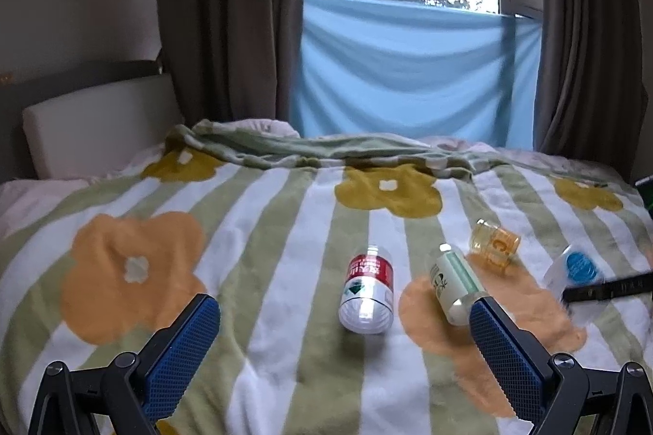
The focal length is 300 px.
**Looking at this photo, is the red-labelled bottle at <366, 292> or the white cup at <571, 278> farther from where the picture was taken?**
It's the red-labelled bottle.

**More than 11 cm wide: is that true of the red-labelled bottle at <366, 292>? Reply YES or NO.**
NO

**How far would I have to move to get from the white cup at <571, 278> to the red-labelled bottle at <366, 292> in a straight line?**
Estimated: 0.223 m.

